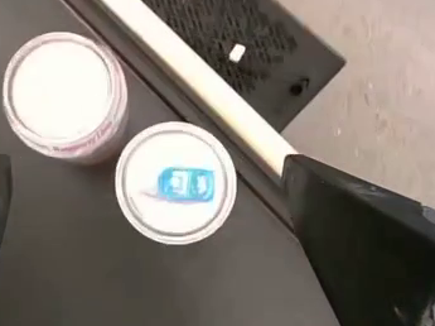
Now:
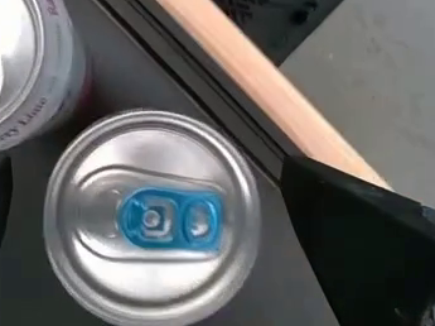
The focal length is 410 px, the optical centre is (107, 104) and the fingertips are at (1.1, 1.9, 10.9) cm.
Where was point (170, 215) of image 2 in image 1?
[186, 181]
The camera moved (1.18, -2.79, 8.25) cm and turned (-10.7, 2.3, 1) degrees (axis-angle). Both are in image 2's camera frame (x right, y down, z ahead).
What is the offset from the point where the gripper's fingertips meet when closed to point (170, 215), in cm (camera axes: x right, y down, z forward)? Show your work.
Same point in image 1: (186, 181)
Lens distortion: small
Corrected for the turn = (186, 181) rotated by (10.7, -2.3, -1) degrees = (168, 102)
Parallax in y = 102 - 215 = -113 px
Pixels from centre = 102 - 104 = -2 px
Depth = (focal length * move down - pixels from centre * move ahead) / parallax = (410 * (-2.79) - (-2) * 8.25) / (-113) = (-1143.9 - (-16.5)) / (-113) = -1127.4 / (-113) = 10.0 cm
Right of the camera = (x - centre x) * depth / focal length = (170 - 107) * 10.0 / 410 = 1.5 cm
Down from the camera = (y - centre y) * depth / focal length = (215 - 104) * 10.0 / 410 = 2.7 cm
From the fingertips = (right, down, depth) - fingertips = (1.5, 2.7, 10.0) - (1.1, 1.9, 10.9) = (0.4, 0.8, -0.9) cm
Between the fingers? yes
